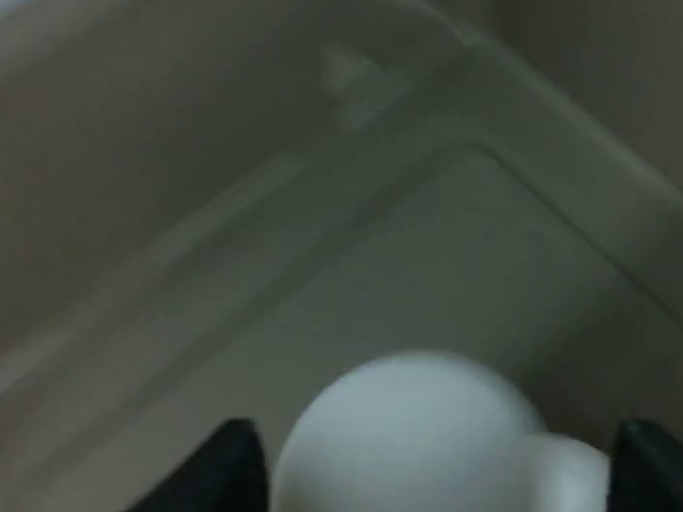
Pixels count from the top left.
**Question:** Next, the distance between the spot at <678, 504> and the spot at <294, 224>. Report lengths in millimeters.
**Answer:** 197 mm.

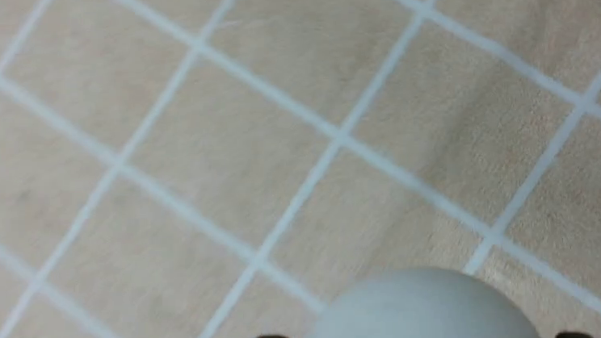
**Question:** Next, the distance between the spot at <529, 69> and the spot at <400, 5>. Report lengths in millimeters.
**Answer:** 37 mm.

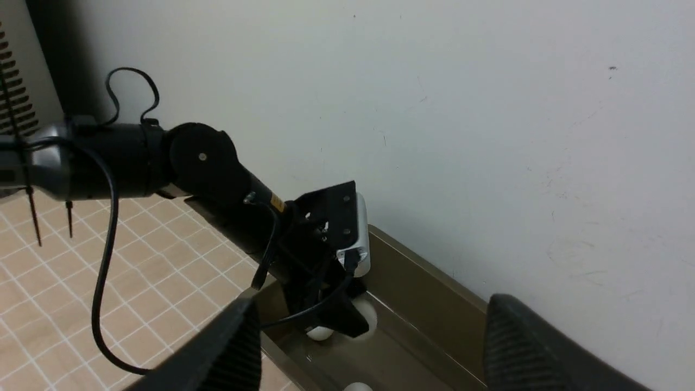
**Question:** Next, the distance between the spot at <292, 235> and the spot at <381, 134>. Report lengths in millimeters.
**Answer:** 214 mm.

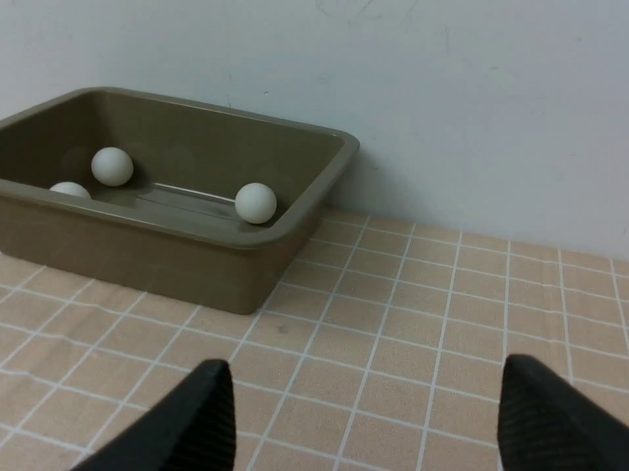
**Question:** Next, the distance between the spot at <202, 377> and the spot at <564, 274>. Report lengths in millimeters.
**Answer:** 502 mm.

